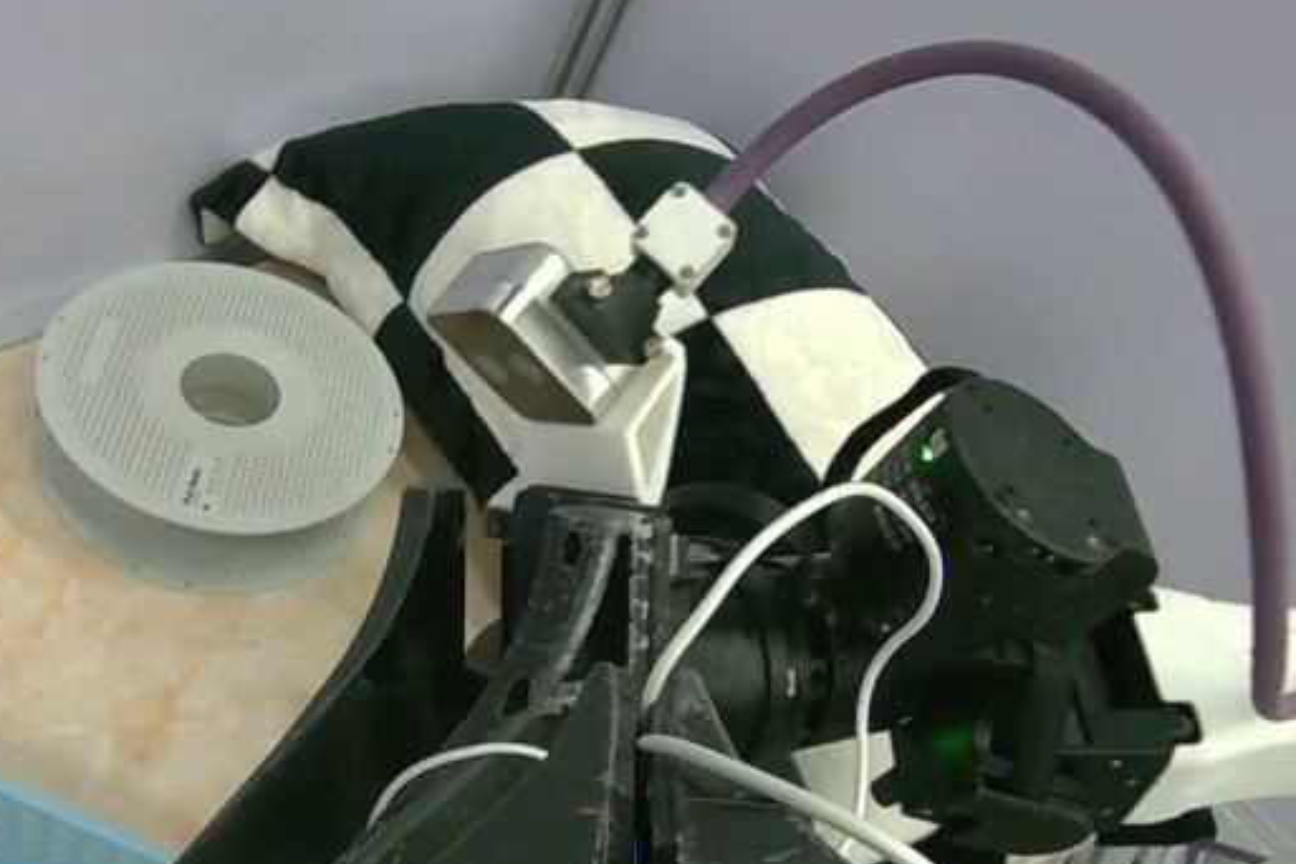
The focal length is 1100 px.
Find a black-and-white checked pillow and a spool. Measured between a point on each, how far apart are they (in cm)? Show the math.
Black-and-white checked pillow: at (380, 198), depth ≈ 69.9 cm
Spool: at (216, 387), depth ≈ 64.0 cm
Gap across the image ≈ 15.4 cm
Depth gap = 69.9 − 64.0 = 5.9 cm
Straight-line distance = √(gap across the image² + depth gap²) = √(15.4² + 5.9²) = 16.5 cm
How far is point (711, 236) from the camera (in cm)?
27.8
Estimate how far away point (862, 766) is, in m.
0.294
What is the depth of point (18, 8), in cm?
55.2
